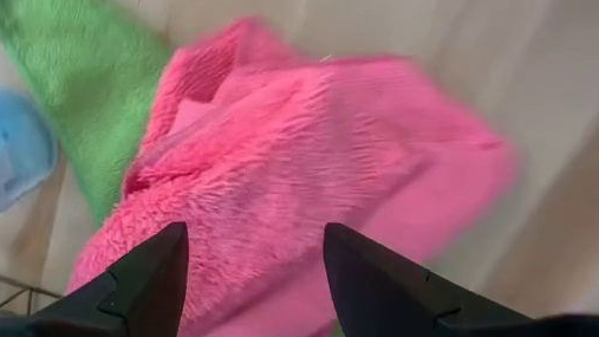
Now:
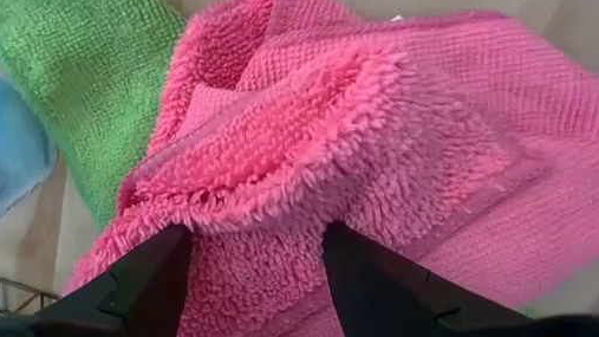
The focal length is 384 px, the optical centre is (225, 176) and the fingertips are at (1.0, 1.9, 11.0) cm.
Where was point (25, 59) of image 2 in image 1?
[44, 77]
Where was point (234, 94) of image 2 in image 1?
[211, 105]
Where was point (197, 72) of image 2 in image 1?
[180, 89]
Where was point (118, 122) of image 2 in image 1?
[114, 128]
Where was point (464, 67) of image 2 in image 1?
[373, 93]
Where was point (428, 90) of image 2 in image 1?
[348, 106]
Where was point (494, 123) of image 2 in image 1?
[393, 129]
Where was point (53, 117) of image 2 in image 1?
[61, 123]
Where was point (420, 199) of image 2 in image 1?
[346, 178]
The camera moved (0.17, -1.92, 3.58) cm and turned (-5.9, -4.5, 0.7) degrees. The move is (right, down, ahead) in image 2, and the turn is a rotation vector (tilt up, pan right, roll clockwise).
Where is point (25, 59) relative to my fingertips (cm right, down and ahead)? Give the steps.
Same point in image 1: (44, 77)
Lens distortion: small
Without the rotation = (44, 77) rotated by (5.9, 4.5, -0.7) degrees = (73, 40)
Parallax in x = 73 - 25 = 48 px
Pixels from centre = 73 - 225 = -152 px
Depth = (focal length * move right - pixels from centre * move ahead) / parallax = (384 * 0.17 - (-152) * 3.58) / 48 = (65.28 - (-544.16)) / 48 = 609.44 / 48 = 12.7 cm
Right of the camera = (x - centre x) * depth / focal length = (25 - 225) * 12.7 / 384 = -6.6 cm
Down from the camera = (y - centre y) * depth / focal length = (59 - 176) * 12.7 / 384 = -3.9 cm
From the fingertips = (right, down, depth) - fingertips = (-6.6, -3.9, 12.7) - (1.0, 1.9, 11.0) = (-7.6, -5.8, 1.7) cm
If I closed now, would that point be between the fingertips? no
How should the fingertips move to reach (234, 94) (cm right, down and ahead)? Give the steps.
Same point in image 1: (211, 105)
Lens distortion: small
Without the rotation = (211, 105) rotated by (5.9, 4.5, -0.7) degrees = (240, 63)
Parallax in y = 63 - 94 = -31 px
Pixels from centre = 63 - 176 = -113 px
Depth = (focal length * move down - pixels from centre * move ahead) / parallax = (384 * (-1.92) - (-113) * 3.58) / (-31) = (-737.28 - (-404.54)) / (-31) = -332.74 / (-31) = 10.7 cm
Right of the camera = (x - centre x) * depth / focal length = (234 - 225) * 10.7 / 384 = 0.3 cm
Down from the camera = (y - centre y) * depth / focal length = (94 - 176) * 10.7 / 384 = -2.3 cm
From the fingertips = (right, down, depth) - fingertips = (0.3, -2.3, 10.7) - (1.0, 1.9, 11.0) = (-0.7, -4.2, -0.3) cm
If I closed now, would that point be between the fingertips? no
